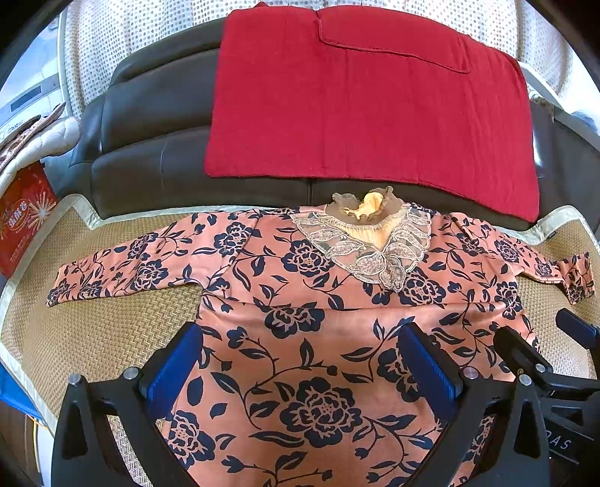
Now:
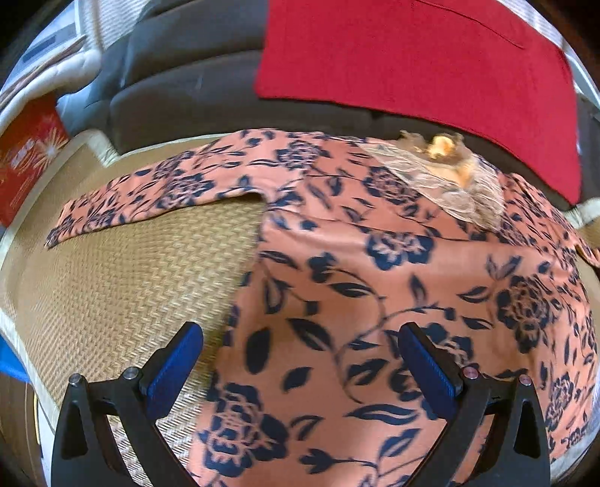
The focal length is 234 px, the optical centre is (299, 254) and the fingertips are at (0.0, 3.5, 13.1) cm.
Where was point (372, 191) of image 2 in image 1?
[289, 266]
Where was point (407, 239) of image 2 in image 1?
[301, 313]
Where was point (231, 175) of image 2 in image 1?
[180, 265]
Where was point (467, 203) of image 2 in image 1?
[379, 265]
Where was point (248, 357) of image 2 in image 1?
[189, 394]
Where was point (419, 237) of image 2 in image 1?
[312, 310]
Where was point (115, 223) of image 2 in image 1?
[102, 296]
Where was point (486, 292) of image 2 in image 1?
[370, 352]
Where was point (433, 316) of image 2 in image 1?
[316, 372]
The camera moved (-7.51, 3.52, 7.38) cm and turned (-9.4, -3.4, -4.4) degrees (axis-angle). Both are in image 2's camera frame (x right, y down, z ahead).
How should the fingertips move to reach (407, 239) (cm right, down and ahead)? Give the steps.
Match in image 1: (301, 313)
Lens distortion: too large to triangulate
Depth ≈ 17.9 cm
Right of the camera ≈ 9.0 cm
Down from the camera ≈ -1.2 cm
Offset = (right, down, depth) − fingertips = (9.0, -1.2, 17.9) − (0.0, 3.5, 13.1) = (9.0, -4.7, 4.8) cm
Would the fingertips close on that exact spot? no
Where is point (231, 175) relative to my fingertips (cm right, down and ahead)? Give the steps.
Match in image 1: (180, 265)
Lens distortion: too large to triangulate
Depth ≈ 23.8 cm
Right of the camera ≈ -7.4 cm
Down from the camera ≈ -8.6 cm
Offset = (right, down, depth) − fingertips = (-7.4, -8.6, 23.8) − (0.0, 3.5, 13.1) = (-7.4, -12.1, 10.7) cm
Would the fingertips close on that exact spot? no
